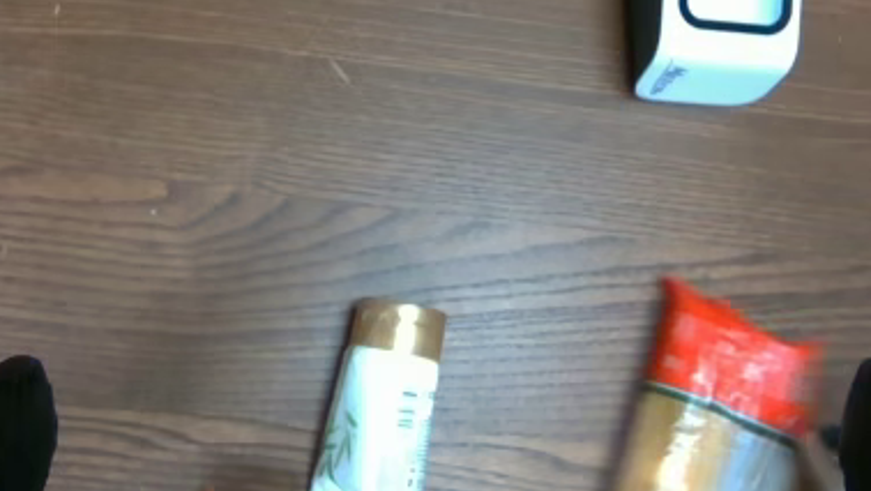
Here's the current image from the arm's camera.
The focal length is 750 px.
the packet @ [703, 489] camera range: 40.3cm
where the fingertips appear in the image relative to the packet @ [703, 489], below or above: Above
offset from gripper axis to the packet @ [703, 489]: Right 14.3cm, then down 27.7cm
